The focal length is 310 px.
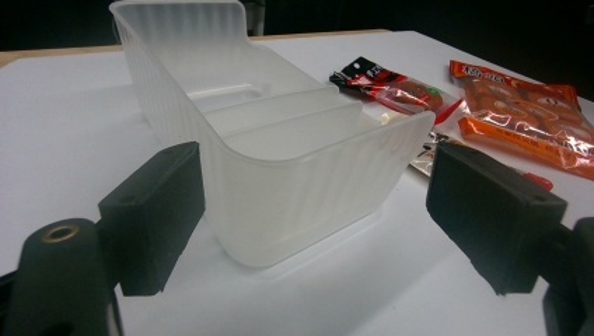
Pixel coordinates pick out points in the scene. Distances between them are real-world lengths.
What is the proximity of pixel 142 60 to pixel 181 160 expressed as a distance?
147 millimetres

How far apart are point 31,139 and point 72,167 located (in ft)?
0.18

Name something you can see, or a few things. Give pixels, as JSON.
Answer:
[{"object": "clear plastic container", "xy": [273, 147]}]

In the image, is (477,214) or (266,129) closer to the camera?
(477,214)

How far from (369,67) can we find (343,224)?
11.25 inches

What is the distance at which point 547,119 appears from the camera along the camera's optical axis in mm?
356

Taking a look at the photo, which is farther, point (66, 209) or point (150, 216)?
point (66, 209)

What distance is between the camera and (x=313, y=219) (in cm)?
16.7

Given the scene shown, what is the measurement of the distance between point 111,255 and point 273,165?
0.196 ft

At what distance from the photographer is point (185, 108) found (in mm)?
145

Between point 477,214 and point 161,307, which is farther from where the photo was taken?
point 161,307

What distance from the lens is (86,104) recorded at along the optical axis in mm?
291

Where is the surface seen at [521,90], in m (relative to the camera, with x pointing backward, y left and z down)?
(-0.429, -0.320, -0.111)

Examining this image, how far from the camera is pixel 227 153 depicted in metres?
0.12

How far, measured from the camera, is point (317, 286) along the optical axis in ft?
0.58

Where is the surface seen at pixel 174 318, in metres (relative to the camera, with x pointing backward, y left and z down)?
(-0.152, 0.062, 0.076)

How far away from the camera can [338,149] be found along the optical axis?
0.13 m

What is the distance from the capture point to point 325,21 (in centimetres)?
269.0
